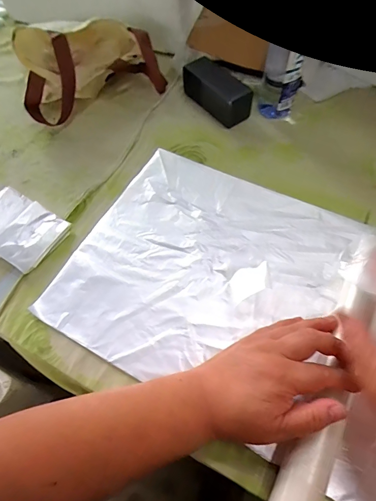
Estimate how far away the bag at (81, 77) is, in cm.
58.8
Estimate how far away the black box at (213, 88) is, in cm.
57.2
